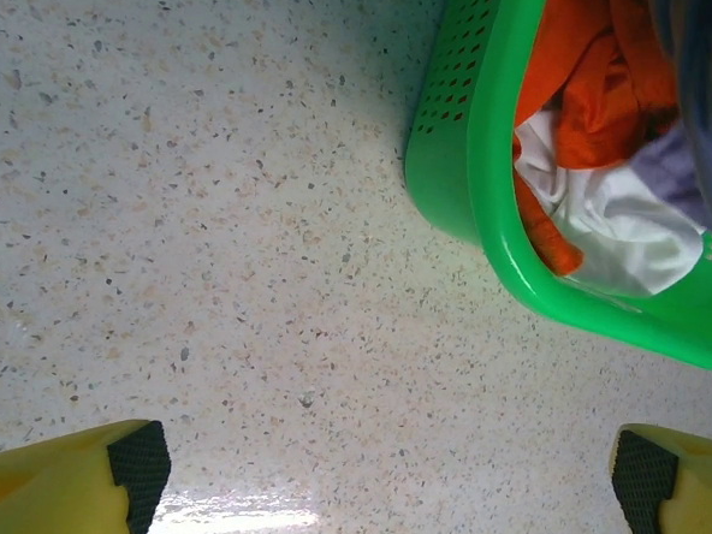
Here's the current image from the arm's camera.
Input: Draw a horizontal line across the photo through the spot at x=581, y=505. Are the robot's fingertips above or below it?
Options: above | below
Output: above
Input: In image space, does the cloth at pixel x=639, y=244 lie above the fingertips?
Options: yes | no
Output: yes
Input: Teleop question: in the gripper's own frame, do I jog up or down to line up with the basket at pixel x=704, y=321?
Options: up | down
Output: down
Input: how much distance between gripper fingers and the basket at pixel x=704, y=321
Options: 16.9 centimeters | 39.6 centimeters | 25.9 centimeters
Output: 25.9 centimeters
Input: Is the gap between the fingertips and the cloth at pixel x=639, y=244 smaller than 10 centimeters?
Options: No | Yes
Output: No
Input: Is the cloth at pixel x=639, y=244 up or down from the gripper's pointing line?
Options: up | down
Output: down
